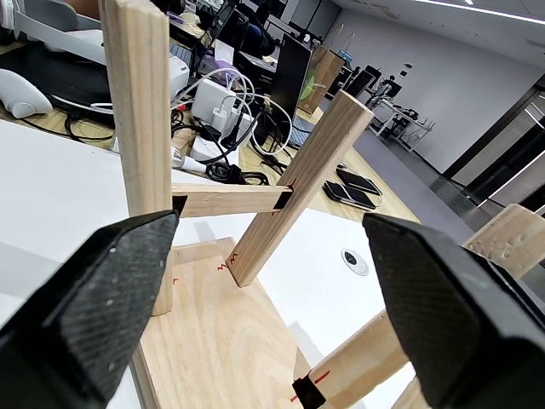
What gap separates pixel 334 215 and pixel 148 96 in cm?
53.9

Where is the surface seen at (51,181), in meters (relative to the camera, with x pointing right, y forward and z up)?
(-0.250, 0.294, 0.033)

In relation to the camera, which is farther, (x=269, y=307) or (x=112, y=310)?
(x=269, y=307)

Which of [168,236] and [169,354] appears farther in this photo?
[169,354]

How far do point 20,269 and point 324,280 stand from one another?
350mm

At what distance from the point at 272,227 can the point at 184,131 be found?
39.0 centimetres

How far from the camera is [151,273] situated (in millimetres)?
75

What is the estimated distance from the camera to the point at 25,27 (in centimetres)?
37.6

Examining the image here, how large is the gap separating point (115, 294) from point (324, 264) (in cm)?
39.6

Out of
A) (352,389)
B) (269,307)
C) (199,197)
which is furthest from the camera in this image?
(269,307)

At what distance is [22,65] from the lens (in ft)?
1.317

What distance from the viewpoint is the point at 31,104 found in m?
0.341

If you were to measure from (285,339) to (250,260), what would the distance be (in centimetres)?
8.8

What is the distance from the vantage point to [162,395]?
0.600ft

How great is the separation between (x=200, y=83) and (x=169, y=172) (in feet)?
1.544

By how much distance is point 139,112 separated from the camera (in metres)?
0.101

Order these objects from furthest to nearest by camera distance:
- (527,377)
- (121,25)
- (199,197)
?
(199,197), (121,25), (527,377)

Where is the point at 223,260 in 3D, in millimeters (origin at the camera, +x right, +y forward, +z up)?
(-55, 299, -57)

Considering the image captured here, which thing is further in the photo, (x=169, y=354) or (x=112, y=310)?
(x=169, y=354)

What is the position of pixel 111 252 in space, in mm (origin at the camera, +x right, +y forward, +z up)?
(-37, 59, -9)

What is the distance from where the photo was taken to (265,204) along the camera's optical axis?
208mm

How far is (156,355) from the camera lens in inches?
7.82

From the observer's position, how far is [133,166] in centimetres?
11.3
